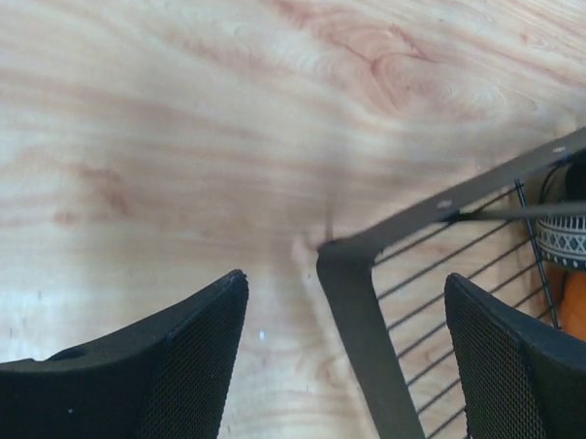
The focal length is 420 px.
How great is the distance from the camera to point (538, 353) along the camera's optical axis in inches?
2.85

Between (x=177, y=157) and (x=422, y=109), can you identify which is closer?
(x=177, y=157)

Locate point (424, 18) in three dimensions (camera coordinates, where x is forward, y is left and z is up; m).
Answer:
(0.261, -0.085, 0.129)

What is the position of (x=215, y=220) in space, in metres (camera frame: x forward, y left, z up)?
(0.209, 0.036, -0.001)

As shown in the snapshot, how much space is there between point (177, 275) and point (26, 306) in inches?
2.26

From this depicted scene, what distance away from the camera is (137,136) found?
0.20 meters

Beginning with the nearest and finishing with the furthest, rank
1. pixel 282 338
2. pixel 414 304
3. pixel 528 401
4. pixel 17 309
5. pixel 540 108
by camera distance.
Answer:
pixel 528 401 < pixel 17 309 < pixel 282 338 < pixel 414 304 < pixel 540 108

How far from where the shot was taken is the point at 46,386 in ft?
0.18

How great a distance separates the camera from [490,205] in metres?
0.28

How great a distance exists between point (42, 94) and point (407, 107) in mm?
187

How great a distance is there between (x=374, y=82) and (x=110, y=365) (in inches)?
8.60

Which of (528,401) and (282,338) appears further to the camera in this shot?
(282,338)

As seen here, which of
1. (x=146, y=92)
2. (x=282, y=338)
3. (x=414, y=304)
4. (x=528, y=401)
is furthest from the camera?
(x=414, y=304)

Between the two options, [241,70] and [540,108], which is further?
[540,108]

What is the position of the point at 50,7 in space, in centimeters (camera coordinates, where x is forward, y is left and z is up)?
(18.6, 9.9, 8.7)

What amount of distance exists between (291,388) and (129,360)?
0.16m

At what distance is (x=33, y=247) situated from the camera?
0.18m

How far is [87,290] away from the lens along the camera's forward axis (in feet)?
0.62

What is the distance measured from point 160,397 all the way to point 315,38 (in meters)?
0.20

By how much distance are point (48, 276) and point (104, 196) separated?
39 millimetres

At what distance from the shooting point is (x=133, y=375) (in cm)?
7.5

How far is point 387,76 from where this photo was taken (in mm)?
249

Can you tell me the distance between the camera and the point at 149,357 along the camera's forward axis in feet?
0.27
